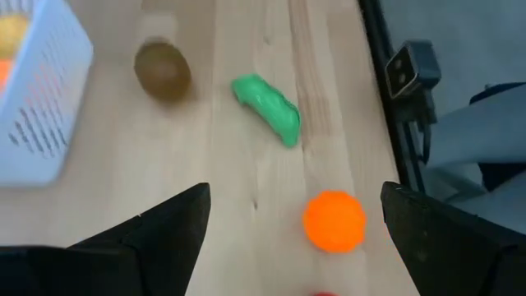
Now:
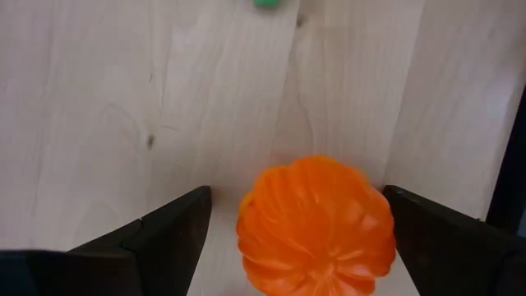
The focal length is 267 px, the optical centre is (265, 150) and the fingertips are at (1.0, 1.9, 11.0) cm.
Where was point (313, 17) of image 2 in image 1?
[307, 146]
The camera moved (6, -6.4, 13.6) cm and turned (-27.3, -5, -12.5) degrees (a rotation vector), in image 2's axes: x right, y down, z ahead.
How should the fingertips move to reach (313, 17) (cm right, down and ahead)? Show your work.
Same point in image 1: (307, 146)
Lens distortion: small
Without the rotation = (307, 146) rotated by (27.3, 5, 12.5) degrees = (354, 21)
Shift in x = 354 − 313 = 41 px
Pixels from centre = 354 − 265 = 89 px
Depth = (focal length × move right − pixels from centre × move ahead) ÷ shift = (267 × 6 − 89 × 13.6) ÷ 41 = (1602 − 1210.4) ÷ 41 = 391.6 ÷ 41 = 9.6 cm
Right of the camera = (x − centre x) × depth ÷ focal length = (313 − 265) × 9.6 ÷ 267 = 1.7 cm
Down from the camera = (y − centre y) × depth ÷ focal length = (17 − 150) × 9.6 ÷ 267 = -4.8 cm
Offset = (right, down, depth) − fingertips = (1.7, -4.8, 9.6) − (1.0, 1.9, 11.0) = (0.7, -6.7, -1.4) cm
Between the fingers? no
